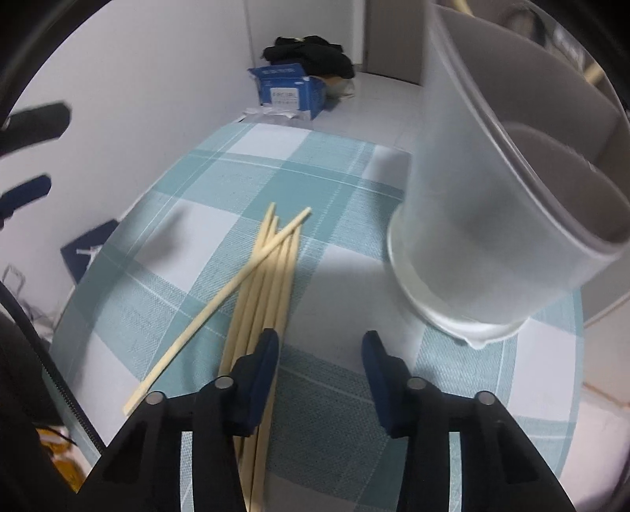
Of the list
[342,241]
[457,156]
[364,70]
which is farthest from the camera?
[364,70]

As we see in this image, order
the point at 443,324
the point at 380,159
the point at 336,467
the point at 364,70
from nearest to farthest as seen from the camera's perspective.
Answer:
the point at 336,467 → the point at 443,324 → the point at 380,159 → the point at 364,70

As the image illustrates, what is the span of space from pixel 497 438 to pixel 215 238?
0.605 feet

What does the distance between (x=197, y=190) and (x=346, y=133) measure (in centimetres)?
103.5

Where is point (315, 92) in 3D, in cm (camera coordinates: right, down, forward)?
(-3.2, -90.9, 97.4)

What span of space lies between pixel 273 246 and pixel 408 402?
0.118 meters

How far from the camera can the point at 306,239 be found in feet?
0.510

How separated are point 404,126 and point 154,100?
3.881 feet

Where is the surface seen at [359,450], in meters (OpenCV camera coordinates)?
(0.018, 0.087, 0.095)

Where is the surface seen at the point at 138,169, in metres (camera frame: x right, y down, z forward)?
(-0.683, -0.386, 0.645)

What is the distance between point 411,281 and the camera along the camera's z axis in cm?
12.2

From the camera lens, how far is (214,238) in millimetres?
158

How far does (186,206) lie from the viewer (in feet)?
0.578

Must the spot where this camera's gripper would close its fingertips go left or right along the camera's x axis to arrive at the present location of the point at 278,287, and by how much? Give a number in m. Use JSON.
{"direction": "left", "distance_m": 0.026}

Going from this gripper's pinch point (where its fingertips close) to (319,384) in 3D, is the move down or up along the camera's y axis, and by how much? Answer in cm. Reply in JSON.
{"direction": "down", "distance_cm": 1.9}

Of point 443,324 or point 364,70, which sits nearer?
point 443,324

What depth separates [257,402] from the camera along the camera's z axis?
7.3 cm

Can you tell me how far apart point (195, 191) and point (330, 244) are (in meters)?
0.134

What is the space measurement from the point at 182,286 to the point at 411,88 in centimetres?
224.8

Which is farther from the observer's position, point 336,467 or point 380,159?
point 380,159

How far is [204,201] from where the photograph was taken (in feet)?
0.584

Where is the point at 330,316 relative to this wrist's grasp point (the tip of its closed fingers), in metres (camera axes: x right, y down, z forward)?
(0.004, -0.013, 0.001)

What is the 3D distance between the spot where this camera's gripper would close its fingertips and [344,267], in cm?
4.5

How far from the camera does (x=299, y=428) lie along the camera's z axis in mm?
101

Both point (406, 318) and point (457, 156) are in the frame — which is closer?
point (457, 156)

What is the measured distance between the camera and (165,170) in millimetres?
765

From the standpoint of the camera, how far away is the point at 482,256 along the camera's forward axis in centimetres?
6.9
